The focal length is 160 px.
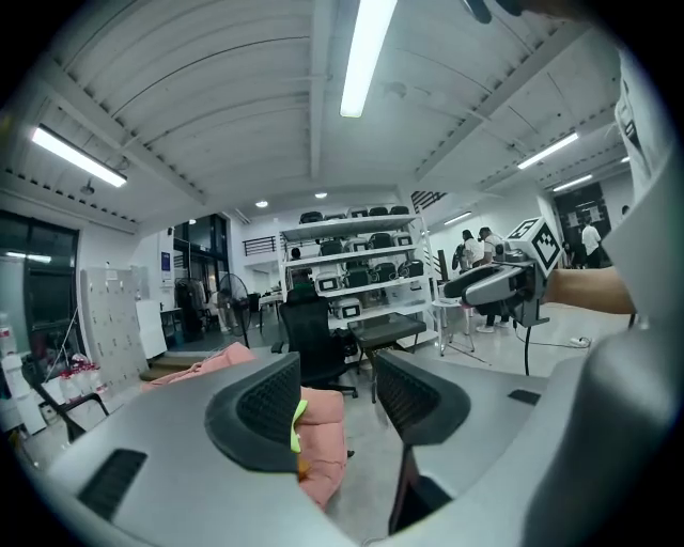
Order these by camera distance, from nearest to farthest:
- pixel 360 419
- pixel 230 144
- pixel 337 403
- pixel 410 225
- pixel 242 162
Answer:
1. pixel 337 403
2. pixel 360 419
3. pixel 230 144
4. pixel 242 162
5. pixel 410 225

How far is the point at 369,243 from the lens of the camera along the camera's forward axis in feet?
7.184

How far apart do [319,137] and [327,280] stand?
167.1cm

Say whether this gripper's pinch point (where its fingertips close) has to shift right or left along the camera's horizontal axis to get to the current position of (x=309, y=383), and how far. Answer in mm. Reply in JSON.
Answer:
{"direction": "left", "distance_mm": 230}

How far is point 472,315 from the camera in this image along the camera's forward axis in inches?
102.68

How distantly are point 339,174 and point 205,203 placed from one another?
2.290 m

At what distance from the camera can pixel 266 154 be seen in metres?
1.699

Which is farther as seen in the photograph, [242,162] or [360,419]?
[242,162]

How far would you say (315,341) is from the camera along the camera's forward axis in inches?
62.12

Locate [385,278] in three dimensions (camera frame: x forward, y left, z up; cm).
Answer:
(206.9, -62.3, -3.0)

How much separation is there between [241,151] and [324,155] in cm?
112.0

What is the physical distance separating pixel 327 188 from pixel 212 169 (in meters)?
1.751

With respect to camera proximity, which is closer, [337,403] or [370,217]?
[337,403]

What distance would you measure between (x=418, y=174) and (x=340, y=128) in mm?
1766

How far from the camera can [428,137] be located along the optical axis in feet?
5.545

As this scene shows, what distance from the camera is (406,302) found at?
2.177 meters

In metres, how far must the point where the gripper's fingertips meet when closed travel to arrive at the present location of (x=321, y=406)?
0.818

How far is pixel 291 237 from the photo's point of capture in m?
2.153

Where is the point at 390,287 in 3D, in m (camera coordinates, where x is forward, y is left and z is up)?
(2.456, -0.828, -0.188)

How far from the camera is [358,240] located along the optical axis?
216.8cm

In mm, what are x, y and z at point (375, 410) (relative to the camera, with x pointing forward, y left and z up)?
(1128, -325, -1163)

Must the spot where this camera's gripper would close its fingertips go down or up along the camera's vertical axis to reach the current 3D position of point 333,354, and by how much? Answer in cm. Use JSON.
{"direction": "down", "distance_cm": 70.7}

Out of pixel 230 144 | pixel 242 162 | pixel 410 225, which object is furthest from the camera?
pixel 410 225

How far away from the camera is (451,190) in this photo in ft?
9.290

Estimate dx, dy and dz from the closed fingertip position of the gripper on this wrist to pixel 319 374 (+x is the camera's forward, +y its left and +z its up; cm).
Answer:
(105.2, 15.8, -73.2)

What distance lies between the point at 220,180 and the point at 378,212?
7.975 ft

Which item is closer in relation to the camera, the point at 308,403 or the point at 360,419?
the point at 308,403
